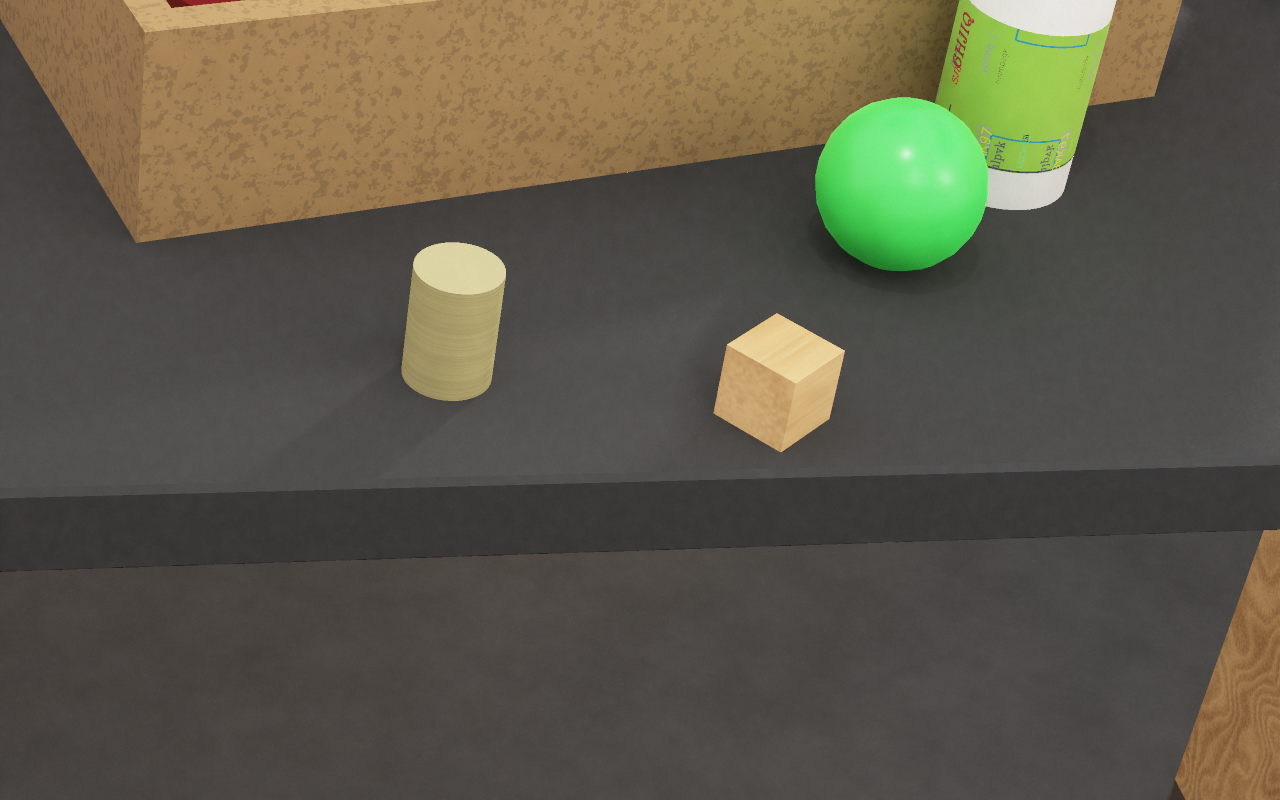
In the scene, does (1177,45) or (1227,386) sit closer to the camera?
(1227,386)

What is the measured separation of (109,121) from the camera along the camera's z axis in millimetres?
856

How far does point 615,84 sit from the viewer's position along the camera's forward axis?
35.61 inches

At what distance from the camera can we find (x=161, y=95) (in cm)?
82.5

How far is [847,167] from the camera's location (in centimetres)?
87.3

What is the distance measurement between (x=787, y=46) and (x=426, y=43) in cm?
13.8

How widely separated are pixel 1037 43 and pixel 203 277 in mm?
287

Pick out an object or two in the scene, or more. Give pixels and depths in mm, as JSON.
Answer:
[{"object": "cube", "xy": [778, 382], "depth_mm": 801}, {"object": "ball", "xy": [902, 184], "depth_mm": 865}]

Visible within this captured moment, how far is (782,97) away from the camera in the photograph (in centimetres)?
94.3

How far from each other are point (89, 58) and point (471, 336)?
0.553 ft

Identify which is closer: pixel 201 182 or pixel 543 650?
pixel 201 182

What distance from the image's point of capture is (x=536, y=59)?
88.3 centimetres

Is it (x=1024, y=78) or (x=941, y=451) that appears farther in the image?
(x=1024, y=78)

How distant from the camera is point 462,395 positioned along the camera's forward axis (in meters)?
0.809

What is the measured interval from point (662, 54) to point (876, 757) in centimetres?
100.5

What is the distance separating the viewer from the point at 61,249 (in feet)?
2.768

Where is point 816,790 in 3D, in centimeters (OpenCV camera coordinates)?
(11.7, 25.8, 179.9)

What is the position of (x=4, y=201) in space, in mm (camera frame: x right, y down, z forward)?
(-201, -63, 861)
